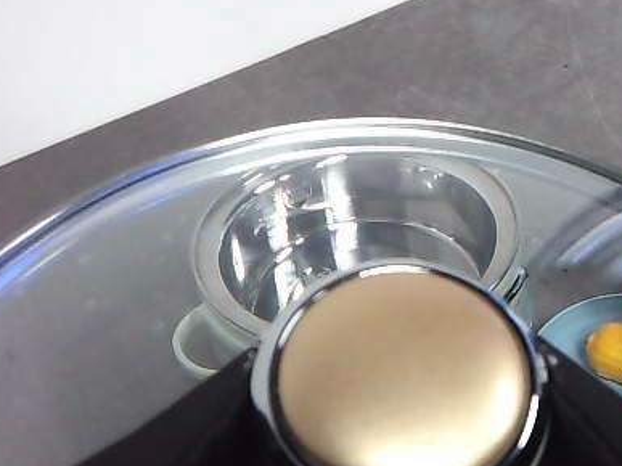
camera depth of point <198, 402> = 10.6 cm
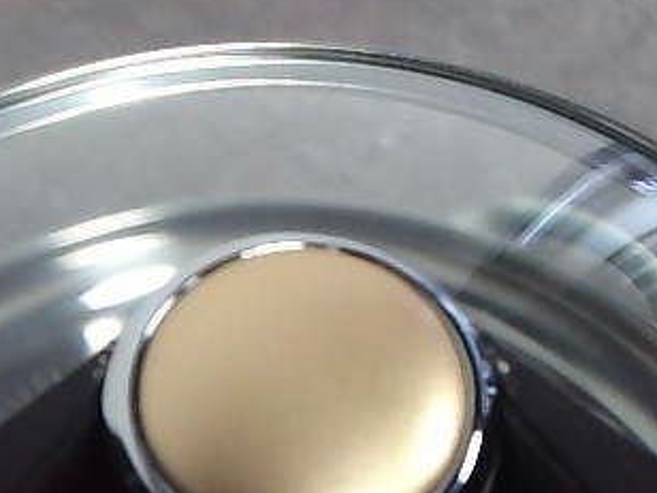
camera depth of point <103, 353> = 12.3 cm
